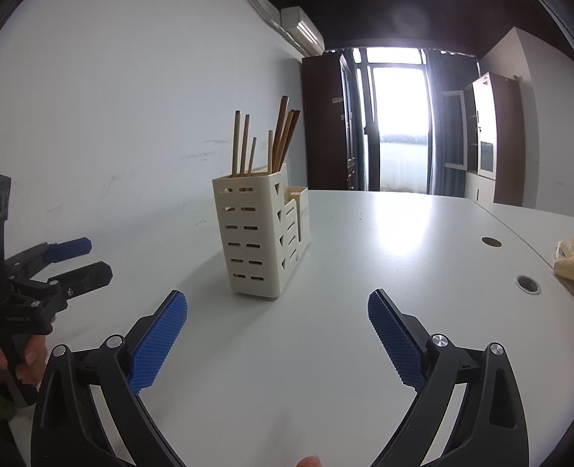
<question>distance from camera to the spot at (x=214, y=298)? [cm]</question>
<answer>About 26.2 centimetres</answer>
<question>Tell me how far into the scene the spot at (x=401, y=139) sits, measured from the camera. [cm]</question>
<answer>About 251.8 centimetres</answer>
<question>I need to know: is the spot at (x=125, y=192) nearer the camera than the spot at (x=444, y=331) is? (Y/N)</question>
<answer>N</answer>
